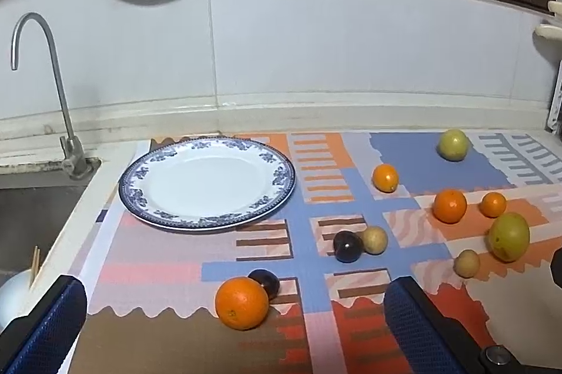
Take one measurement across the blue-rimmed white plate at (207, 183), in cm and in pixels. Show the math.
Real size ≈ 21.5 cm
Opposite edges: (119, 187), (295, 180)
Size in pixels = √((295 − 119)² + (187 − 180)²) = 176 px
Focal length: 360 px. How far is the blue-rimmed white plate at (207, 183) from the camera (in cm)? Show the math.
Distance = focal length × real size ÷ size in pixels = 360 × 21.5 ÷ 176 = 44.0 cm
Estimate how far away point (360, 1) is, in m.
0.487
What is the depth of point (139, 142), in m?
0.568
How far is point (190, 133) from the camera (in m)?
0.585
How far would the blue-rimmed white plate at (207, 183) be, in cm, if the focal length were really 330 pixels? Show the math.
Distance = focal length × real size ÷ size in pixels = 330 × 21.5 ÷ 176 = 40.3 cm
